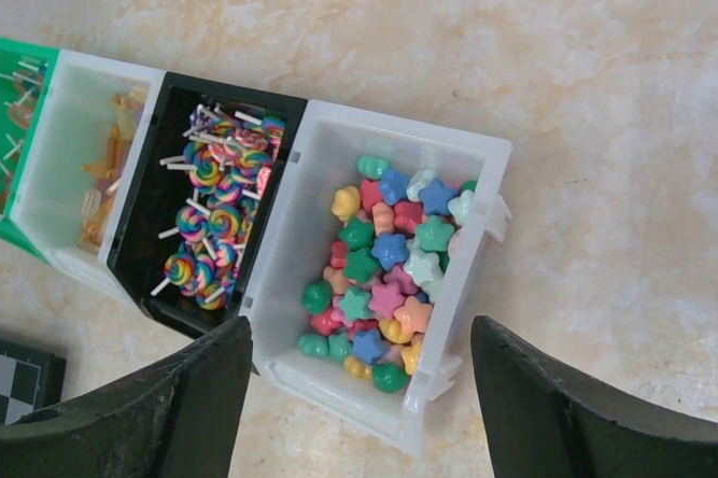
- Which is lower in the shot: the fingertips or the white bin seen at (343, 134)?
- The fingertips.
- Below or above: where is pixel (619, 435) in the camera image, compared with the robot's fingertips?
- Below.
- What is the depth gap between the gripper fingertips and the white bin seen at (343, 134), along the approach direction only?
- Around 16.0 centimetres.
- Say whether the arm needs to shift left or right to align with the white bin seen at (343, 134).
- Left.
